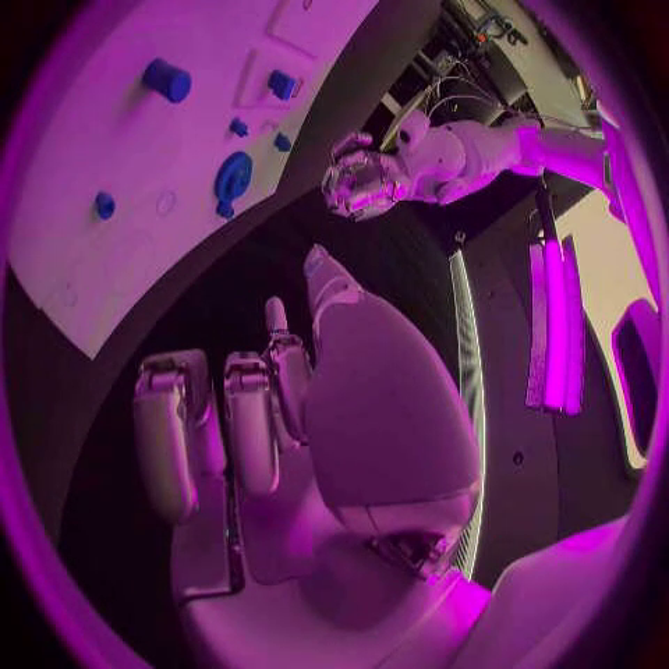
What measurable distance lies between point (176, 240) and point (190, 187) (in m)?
0.063

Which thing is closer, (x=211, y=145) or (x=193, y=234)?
(x=211, y=145)

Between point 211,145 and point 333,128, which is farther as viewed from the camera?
point 333,128

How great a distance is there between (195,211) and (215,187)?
36 millimetres

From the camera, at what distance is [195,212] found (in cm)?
19.0

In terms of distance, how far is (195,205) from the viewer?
0.596ft

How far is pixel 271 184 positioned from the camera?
327 mm

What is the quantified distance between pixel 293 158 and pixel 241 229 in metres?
0.170

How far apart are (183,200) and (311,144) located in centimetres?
32.2

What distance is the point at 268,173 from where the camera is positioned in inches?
11.34

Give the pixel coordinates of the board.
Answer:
[84, 264]

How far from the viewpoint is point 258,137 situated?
0.195m

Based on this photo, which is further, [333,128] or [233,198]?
[333,128]

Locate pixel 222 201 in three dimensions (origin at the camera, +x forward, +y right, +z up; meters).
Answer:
(0.218, -0.154, 0.153)

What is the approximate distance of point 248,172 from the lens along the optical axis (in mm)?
212

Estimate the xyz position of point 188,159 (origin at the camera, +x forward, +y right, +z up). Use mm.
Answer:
(126, -143, 142)

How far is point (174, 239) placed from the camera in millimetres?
181

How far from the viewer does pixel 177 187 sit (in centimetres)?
13.6
